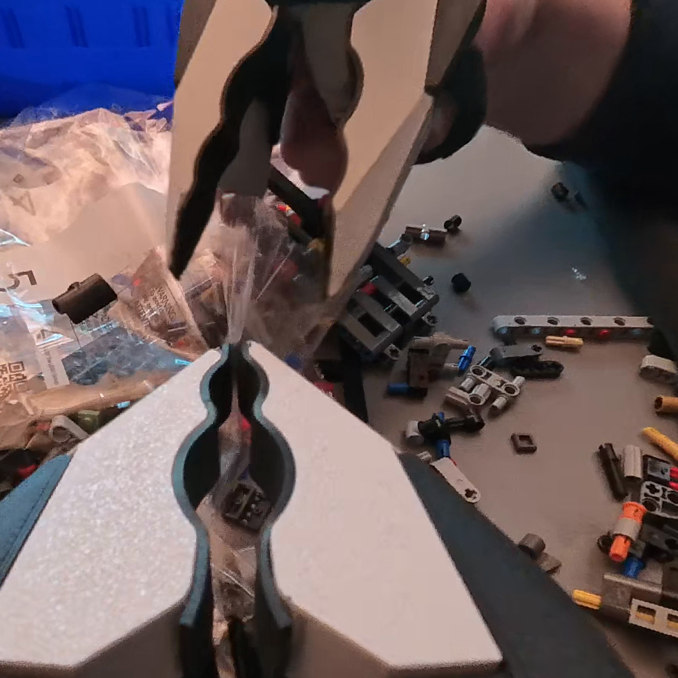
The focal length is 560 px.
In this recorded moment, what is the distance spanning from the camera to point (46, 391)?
0.192 meters

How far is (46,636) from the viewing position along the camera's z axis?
56 millimetres

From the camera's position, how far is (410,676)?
0.199 ft

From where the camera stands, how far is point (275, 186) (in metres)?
0.279

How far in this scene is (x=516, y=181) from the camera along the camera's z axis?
41.7cm

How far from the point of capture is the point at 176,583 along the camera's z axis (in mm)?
66

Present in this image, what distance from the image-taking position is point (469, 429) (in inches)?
9.98

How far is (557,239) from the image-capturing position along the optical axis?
1.218ft
